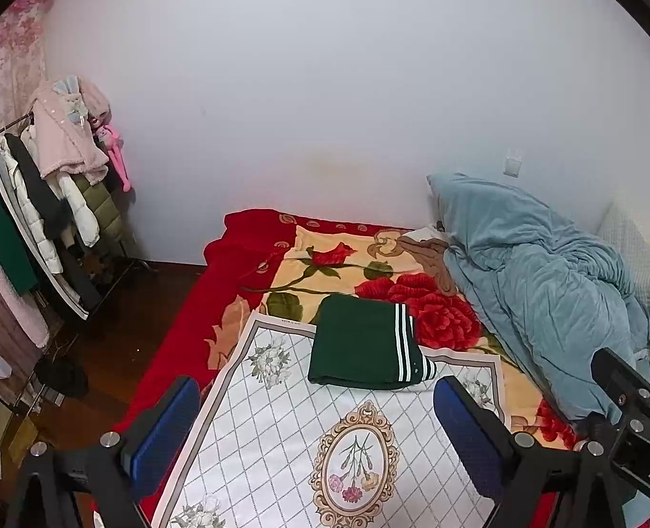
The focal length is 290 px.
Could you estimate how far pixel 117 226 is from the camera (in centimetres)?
116.2

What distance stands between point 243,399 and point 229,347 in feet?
0.570

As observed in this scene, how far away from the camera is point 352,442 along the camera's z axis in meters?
0.576

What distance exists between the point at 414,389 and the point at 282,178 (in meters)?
0.971

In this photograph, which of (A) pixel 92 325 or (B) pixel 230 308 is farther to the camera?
(A) pixel 92 325

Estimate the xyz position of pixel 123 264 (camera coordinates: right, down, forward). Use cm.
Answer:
(-132.9, -2.7, 162.7)

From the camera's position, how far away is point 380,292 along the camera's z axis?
96.6 cm

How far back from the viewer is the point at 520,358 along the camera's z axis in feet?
2.297

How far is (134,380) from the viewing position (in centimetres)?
108.9

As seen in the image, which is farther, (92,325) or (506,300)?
(92,325)

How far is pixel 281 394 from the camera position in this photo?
67.5 cm

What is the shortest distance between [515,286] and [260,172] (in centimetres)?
106.8

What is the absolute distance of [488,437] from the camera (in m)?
0.065

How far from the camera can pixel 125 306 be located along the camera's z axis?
1451mm

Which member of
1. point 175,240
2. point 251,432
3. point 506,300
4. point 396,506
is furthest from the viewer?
point 175,240

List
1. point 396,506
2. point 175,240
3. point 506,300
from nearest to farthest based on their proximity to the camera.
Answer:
point 396,506 → point 506,300 → point 175,240

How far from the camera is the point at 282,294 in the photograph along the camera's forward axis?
95.1 cm

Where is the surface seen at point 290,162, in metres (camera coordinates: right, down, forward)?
(-0.140, -0.426, 1.176)

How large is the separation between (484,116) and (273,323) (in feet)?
3.504

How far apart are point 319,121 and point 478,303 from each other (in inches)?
34.34

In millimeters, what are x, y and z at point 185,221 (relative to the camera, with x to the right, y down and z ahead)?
(-740, -239, 1441)

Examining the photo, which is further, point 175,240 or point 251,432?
point 175,240

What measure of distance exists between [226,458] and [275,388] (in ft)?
0.725
